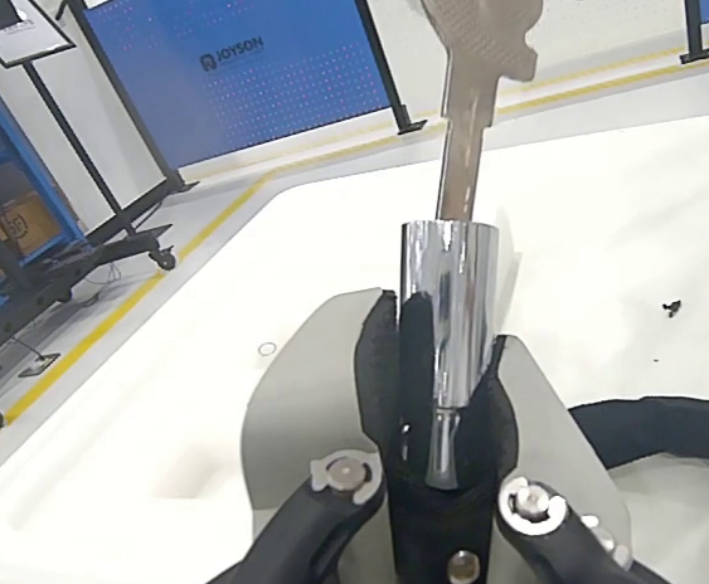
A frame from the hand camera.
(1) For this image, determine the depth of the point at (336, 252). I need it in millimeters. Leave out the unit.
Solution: 445
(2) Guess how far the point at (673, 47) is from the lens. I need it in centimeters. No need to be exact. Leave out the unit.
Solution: 266
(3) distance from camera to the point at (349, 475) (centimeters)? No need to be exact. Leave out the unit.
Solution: 9
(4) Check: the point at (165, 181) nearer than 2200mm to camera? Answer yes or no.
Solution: no
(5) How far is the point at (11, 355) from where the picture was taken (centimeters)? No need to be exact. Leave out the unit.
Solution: 249
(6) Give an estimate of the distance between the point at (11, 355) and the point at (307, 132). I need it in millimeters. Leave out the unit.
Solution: 1863
